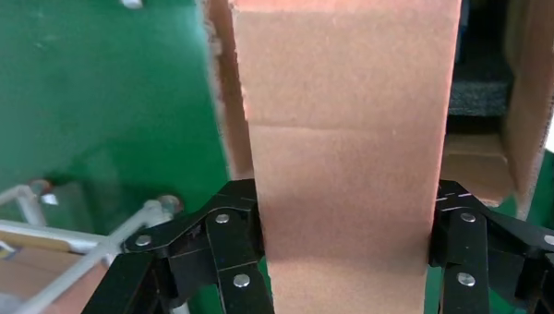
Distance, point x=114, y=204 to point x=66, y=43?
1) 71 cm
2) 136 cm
1
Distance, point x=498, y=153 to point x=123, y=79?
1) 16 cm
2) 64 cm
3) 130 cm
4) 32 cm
3
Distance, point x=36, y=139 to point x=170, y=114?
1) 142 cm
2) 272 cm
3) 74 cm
3
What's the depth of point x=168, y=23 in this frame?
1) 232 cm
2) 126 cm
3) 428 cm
2
